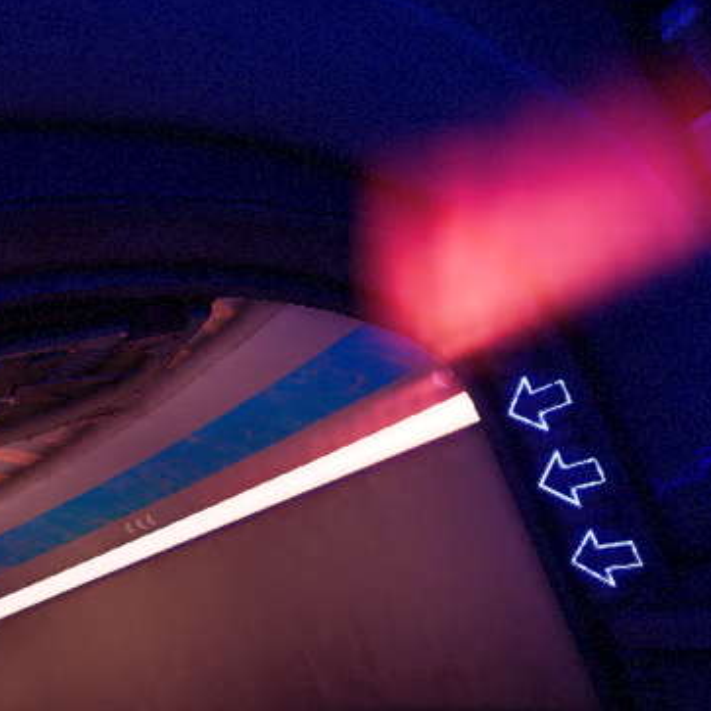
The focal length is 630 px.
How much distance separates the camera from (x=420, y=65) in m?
6.67

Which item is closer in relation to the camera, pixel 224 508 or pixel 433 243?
pixel 433 243

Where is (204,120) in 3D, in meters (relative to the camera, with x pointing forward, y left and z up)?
(7.07, 1.55, 2.51)

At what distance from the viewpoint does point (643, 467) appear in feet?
30.1

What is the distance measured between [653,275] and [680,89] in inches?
105

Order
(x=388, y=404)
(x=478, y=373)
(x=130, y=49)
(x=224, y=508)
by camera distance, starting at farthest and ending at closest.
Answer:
(x=224, y=508)
(x=388, y=404)
(x=478, y=373)
(x=130, y=49)

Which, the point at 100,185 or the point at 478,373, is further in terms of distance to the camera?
the point at 478,373

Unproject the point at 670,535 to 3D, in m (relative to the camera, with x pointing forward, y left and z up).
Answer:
(9.05, -4.89, -2.79)

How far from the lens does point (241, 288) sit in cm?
950

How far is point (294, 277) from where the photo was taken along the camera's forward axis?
995cm

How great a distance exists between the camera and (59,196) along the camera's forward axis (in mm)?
6332

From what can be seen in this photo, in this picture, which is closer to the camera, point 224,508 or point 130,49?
point 130,49

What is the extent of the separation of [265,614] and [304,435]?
6.63 m

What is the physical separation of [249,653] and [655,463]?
49.5 feet

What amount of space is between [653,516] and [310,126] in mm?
7439

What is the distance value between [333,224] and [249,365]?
6155 millimetres

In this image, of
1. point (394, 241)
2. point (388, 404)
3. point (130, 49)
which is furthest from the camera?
point (388, 404)

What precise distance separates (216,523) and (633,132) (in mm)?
17120

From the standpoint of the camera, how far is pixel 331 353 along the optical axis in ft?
43.2

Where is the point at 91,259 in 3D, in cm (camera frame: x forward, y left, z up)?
(824, 315, 117)

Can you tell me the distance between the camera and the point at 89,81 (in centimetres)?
608

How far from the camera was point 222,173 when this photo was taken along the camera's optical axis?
289 inches

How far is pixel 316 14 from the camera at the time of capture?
19.5 feet
